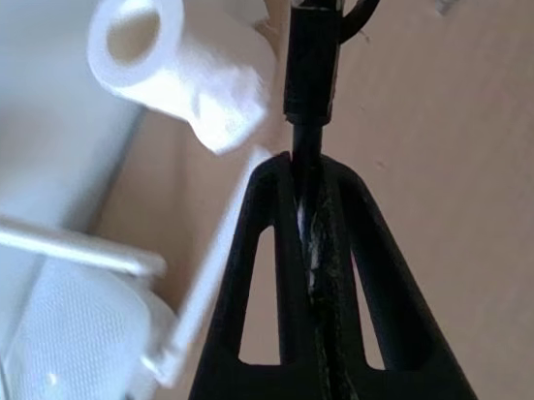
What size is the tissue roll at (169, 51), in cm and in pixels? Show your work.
Physical size ≈ 12.4 cm
Edge pixels: (98, 5), (265, 115)
Size in the image = √((265 - 98)² + (115 - 5)²) = 200 px
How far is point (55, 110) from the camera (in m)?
0.428
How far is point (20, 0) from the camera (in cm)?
38.0
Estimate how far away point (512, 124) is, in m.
0.328
